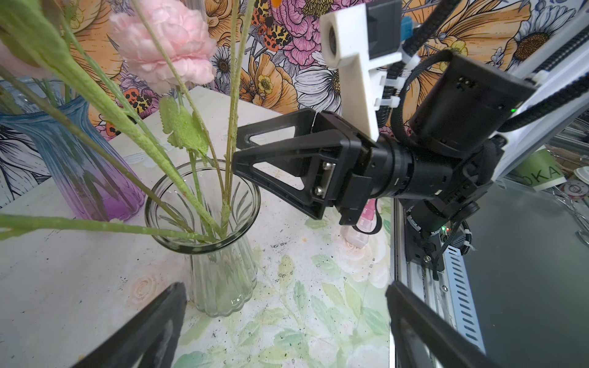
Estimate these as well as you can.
> what is distance of the blue-to-purple vase at <80, 166> to the camera
0.299 m
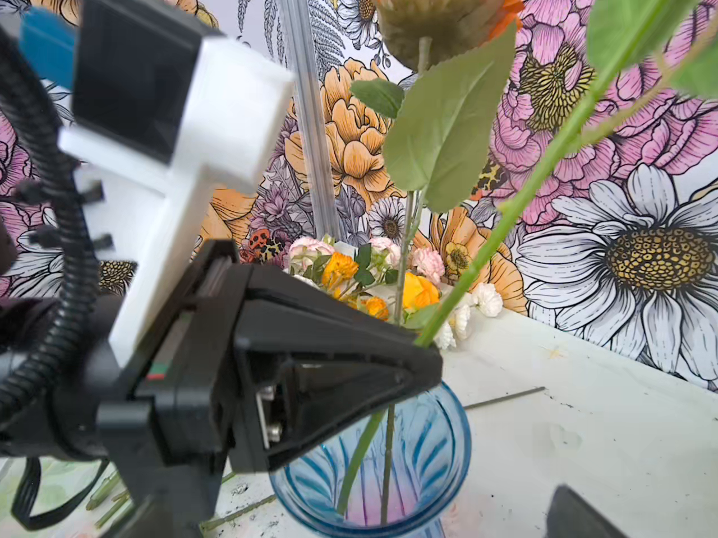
> what is distance of the spot at <687, 400> to the camera
0.433 m
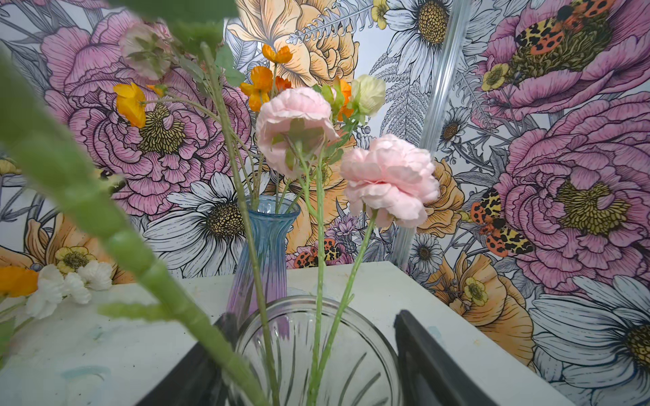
> what is distance of the spot at <374, 185> to the camera
0.171 m
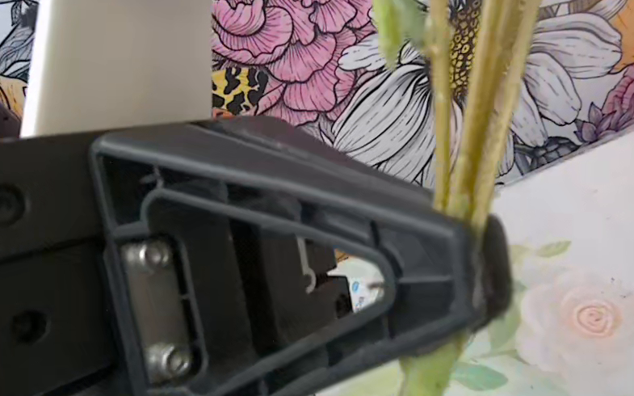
> what is distance of the spot at <150, 357> to the camera
0.112 m
